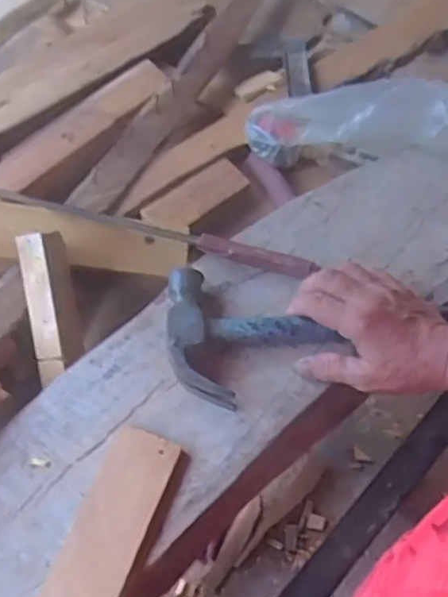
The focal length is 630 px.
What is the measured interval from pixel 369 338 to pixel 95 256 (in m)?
0.257

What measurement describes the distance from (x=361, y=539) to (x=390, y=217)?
28.7 centimetres

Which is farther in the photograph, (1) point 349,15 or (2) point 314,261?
(1) point 349,15

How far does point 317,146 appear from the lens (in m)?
0.670

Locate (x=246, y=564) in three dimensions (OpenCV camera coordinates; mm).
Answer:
(42, 501, 1127)

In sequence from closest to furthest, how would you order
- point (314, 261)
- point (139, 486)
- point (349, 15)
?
point (139, 486)
point (314, 261)
point (349, 15)

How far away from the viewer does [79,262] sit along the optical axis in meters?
0.569

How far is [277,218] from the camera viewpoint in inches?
22.92

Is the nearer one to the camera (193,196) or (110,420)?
(110,420)

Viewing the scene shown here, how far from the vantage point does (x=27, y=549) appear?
0.427 meters

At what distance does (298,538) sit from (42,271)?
84.5 centimetres

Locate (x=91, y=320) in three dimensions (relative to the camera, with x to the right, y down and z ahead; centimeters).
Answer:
(-12.9, 2.3, 62.0)

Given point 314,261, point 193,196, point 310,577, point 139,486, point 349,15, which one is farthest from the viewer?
point 349,15

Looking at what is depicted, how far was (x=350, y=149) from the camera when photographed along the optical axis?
2.247ft

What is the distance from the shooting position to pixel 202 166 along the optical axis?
67.0 cm

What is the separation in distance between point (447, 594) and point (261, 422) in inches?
10.18

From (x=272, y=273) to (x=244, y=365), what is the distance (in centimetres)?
9.2

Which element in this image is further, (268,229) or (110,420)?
(268,229)

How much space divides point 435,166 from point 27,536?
1.608 feet

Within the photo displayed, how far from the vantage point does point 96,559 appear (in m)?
0.406

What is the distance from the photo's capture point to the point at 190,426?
47.4cm

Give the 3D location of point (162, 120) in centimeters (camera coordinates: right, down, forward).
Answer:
(-6.5, -18.5, 69.6)

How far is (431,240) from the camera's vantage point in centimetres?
56.9
